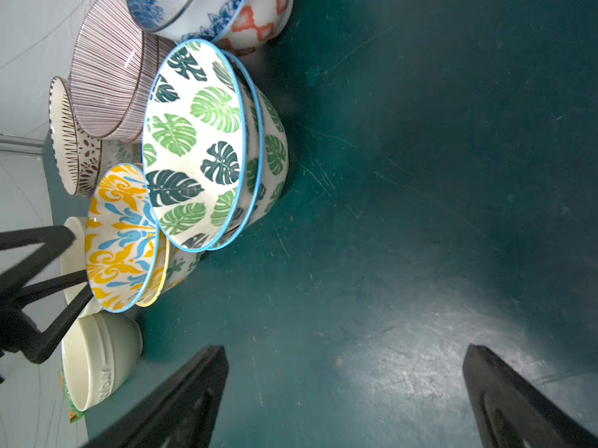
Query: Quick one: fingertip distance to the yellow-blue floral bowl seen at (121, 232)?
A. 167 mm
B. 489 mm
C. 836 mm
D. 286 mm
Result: D.
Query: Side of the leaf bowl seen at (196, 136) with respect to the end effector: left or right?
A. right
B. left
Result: B.
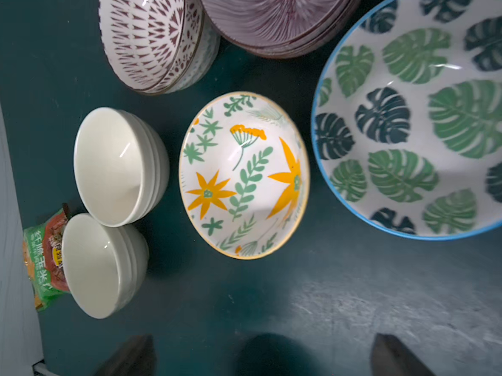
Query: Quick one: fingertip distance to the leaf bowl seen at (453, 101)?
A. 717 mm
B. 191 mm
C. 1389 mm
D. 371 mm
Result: B.
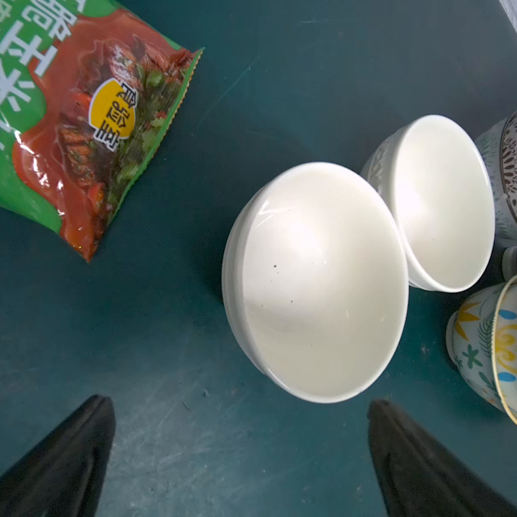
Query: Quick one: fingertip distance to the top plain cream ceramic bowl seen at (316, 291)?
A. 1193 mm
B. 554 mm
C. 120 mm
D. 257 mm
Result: C.
